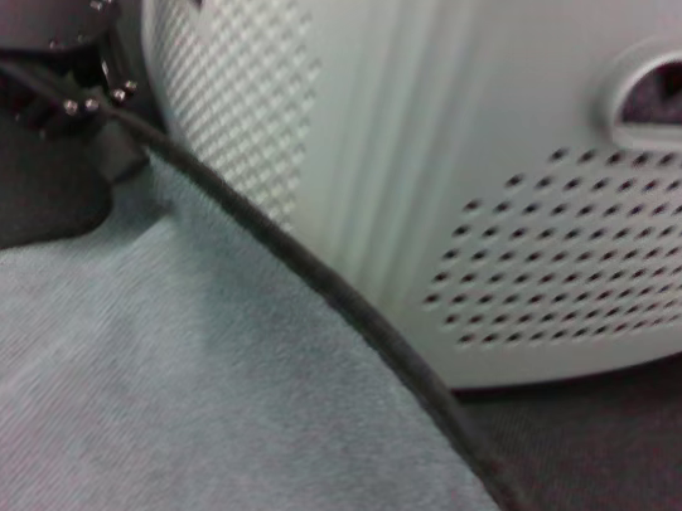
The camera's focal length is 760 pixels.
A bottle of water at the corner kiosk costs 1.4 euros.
Camera-to-surface at <492, 15> range?
about 19.6 cm

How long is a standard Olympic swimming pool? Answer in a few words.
50 metres long

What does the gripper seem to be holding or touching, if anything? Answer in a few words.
A grey cloth with dark edging

what depth is the storage box seen at <431, 154> at
about 22.0 cm

Work out how far the towel seen at <179, 405> is from the camera's viewpoint.
about 27.2 cm

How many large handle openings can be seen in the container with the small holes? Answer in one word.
One

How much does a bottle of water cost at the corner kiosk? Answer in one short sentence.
It costs 1.4 euros.

Which one is more in the foreground, the surface at <561, 320> or the surface at <14, 219>?
the surface at <561, 320>

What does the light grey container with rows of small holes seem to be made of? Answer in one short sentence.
It seems to be made of plastic.

